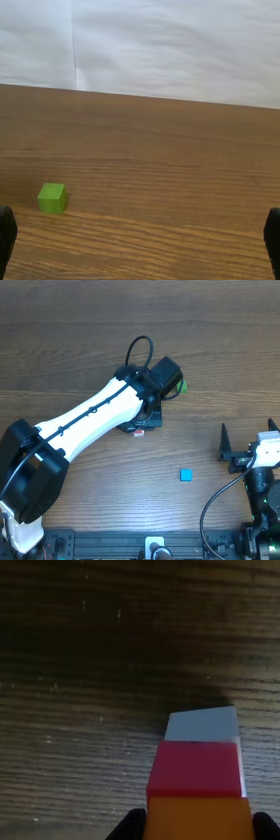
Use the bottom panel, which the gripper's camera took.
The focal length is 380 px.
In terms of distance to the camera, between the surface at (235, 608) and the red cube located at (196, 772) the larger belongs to the surface at (235, 608).
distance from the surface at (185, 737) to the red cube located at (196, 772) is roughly 0.025 m
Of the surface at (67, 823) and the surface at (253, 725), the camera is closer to the surface at (253, 725).
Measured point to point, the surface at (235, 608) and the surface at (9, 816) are 0.134 m apart.
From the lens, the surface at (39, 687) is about 0.155 m away.
